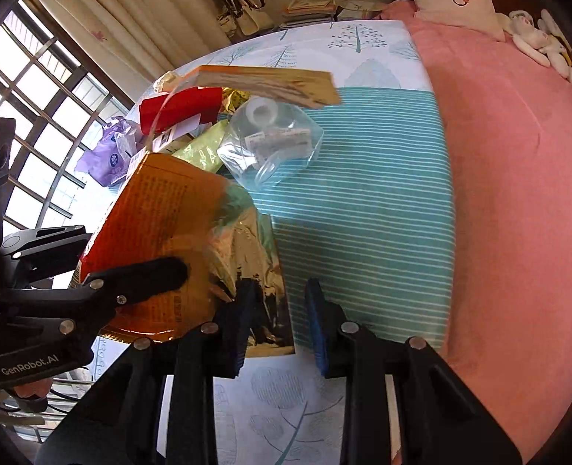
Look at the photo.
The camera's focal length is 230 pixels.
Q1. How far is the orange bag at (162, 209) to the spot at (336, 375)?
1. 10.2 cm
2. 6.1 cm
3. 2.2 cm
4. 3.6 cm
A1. 1

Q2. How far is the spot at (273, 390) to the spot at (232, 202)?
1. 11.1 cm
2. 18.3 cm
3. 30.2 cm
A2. 1

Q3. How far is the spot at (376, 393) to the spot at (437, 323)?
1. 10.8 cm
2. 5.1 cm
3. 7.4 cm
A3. 3

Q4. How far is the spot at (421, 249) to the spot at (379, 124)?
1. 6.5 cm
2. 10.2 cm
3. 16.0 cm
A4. 2

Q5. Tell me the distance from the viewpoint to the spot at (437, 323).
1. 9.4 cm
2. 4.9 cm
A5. 1

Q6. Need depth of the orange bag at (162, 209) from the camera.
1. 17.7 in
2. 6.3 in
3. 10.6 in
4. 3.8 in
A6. 4

